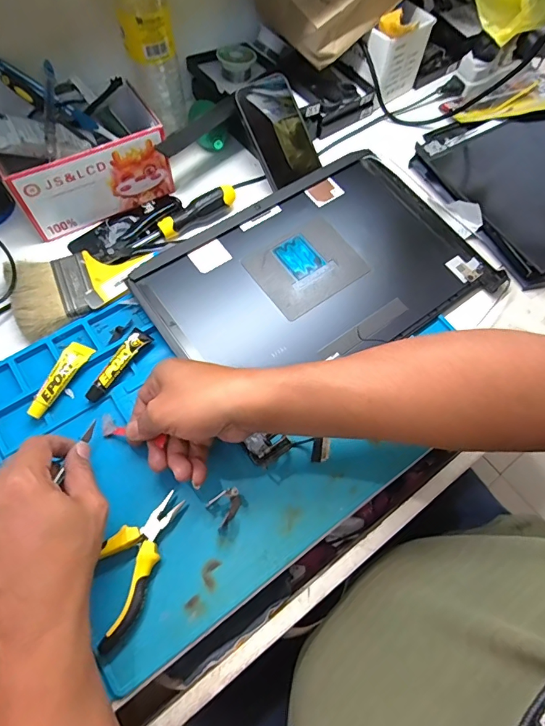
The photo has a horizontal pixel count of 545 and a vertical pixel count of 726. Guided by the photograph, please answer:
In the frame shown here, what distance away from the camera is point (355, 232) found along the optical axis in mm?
518

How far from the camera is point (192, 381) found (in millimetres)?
335

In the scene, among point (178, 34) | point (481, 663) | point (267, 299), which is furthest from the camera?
point (178, 34)

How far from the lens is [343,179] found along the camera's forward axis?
546mm

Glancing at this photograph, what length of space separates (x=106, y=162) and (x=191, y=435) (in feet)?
1.100

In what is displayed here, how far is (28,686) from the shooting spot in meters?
0.258

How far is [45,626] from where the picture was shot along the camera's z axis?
0.269 meters

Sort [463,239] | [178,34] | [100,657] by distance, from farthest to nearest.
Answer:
1. [178,34]
2. [463,239]
3. [100,657]

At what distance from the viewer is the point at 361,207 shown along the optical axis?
1.753 ft

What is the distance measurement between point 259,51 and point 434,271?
0.419 metres

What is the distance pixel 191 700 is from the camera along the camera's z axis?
34.2cm

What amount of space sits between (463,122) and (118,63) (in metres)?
0.473

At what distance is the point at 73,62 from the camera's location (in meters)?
0.501

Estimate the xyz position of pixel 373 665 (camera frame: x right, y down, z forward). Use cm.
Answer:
(7.0, 20.8, 29.4)

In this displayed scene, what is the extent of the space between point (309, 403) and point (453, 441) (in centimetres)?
10.9

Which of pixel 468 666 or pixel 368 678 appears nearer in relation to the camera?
pixel 468 666

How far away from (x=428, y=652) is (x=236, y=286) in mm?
367

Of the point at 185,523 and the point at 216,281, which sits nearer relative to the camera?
the point at 185,523

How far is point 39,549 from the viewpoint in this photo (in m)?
0.281

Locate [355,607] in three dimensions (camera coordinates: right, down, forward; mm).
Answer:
(72, 212, 370)

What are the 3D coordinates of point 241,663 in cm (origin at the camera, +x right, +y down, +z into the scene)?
(-2.6, 25.0, 35.6)

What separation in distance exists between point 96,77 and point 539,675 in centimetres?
67.7

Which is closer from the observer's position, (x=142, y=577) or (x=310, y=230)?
(x=142, y=577)
